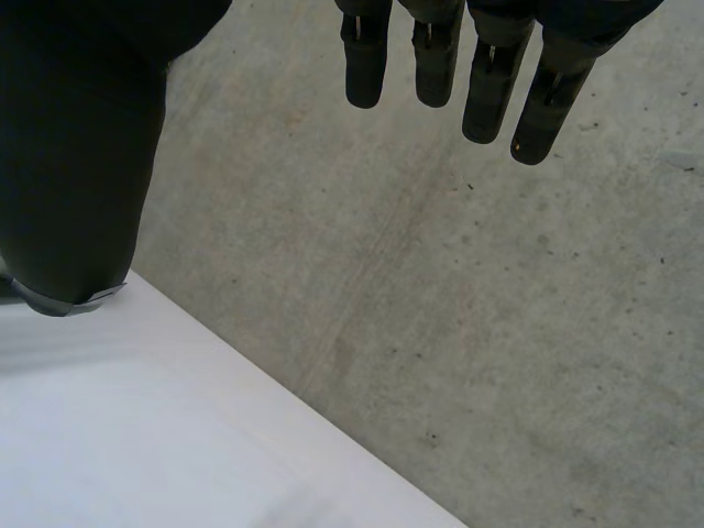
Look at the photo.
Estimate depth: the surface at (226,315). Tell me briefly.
About 0.780 m from the camera.
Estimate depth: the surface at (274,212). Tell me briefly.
About 0.763 m from the camera.
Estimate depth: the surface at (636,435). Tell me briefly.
About 0.548 m from the camera.
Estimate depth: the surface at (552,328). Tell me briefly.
About 0.592 m from the camera.
